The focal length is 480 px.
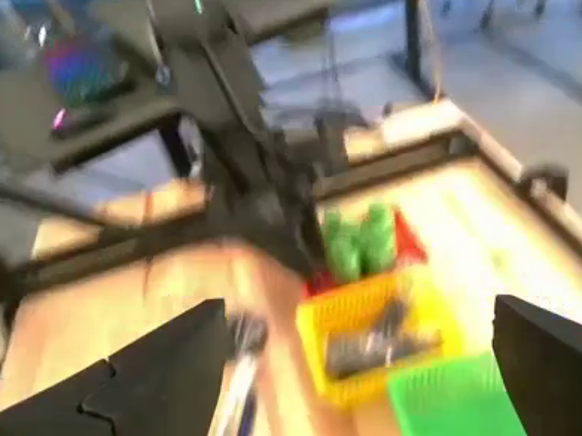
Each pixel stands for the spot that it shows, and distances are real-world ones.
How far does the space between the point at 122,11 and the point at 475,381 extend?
4.183 ft

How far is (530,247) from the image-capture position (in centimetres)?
59.7

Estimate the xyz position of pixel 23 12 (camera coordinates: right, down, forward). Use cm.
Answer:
(-179.0, -137.6, 337.8)

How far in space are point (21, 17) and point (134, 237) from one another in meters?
3.400

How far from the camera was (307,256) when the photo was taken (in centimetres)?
45.0

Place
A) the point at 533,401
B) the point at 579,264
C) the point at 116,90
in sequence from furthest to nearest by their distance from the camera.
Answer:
the point at 116,90, the point at 579,264, the point at 533,401

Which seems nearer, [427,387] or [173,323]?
[173,323]

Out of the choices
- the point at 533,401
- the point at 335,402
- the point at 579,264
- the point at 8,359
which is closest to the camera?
the point at 533,401

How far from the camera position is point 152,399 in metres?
0.069

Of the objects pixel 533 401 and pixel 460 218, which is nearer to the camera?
pixel 533 401

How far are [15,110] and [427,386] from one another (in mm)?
1093

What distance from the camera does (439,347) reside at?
0.498 meters

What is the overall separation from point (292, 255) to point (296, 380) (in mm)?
166

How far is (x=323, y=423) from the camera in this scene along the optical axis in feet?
1.584

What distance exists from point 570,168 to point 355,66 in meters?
1.571

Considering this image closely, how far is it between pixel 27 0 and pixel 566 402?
400.6 centimetres

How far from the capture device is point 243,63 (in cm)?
37.8

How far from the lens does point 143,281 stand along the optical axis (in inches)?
27.80

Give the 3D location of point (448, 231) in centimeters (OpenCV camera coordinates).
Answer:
(21.8, 1.9, 65.3)

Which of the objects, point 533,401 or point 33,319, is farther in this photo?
point 33,319

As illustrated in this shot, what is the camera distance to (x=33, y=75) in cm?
128.7

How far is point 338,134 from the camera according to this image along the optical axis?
0.430 meters

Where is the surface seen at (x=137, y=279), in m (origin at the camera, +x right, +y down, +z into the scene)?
(-0.222, 0.089, 0.715)
